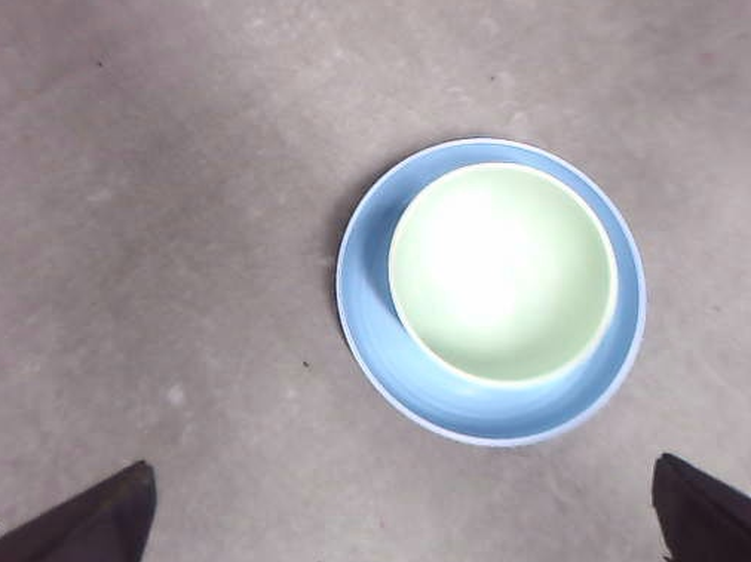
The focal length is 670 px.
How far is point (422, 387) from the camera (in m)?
0.43
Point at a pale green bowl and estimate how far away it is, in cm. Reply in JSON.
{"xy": [503, 269], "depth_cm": 45.4}
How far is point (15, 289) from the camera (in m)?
0.42
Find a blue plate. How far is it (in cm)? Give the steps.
Location: (471, 411)
Edges: (337, 292), (644, 292)
Apparent size = 644 - 337 = 307 px
Real size: about 20.0 cm
Distance = focal length * real size / apparent size = 670 * 20.0 / 307 = 43.6 cm
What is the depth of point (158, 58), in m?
0.46
